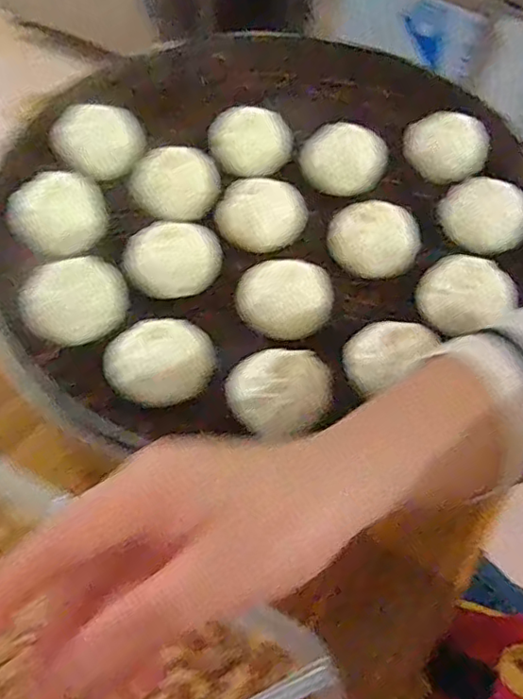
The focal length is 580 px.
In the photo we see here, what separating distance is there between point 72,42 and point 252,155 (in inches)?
89.60

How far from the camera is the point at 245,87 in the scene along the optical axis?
689mm

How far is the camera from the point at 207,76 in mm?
685

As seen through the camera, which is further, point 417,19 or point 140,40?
point 140,40

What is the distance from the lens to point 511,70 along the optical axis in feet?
5.08

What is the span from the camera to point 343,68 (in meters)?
0.66

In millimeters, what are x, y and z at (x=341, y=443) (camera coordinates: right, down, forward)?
(34, 40, 242)

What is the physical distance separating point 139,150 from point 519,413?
1.362ft

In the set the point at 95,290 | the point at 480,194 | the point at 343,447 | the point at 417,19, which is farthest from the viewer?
the point at 417,19

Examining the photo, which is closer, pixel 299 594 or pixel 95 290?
pixel 299 594

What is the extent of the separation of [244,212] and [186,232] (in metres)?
0.06

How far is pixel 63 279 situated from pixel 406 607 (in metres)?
0.35

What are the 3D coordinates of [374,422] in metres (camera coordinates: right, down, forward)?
(0.049, 0.032, 0.251)

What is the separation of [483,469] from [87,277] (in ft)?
1.05

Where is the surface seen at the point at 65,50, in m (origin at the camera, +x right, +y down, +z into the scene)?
(-0.809, -1.236, 2.486)

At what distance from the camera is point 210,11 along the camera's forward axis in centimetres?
196.5

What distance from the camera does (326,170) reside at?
55.3cm

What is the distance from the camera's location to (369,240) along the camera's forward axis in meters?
0.49

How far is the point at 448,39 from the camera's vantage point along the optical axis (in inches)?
61.28

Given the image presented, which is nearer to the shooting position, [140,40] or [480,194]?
[480,194]

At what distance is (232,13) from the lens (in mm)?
1961

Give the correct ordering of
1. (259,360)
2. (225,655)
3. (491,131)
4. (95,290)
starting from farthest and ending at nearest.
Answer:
(491,131) → (95,290) → (259,360) → (225,655)

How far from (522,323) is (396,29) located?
1.61m
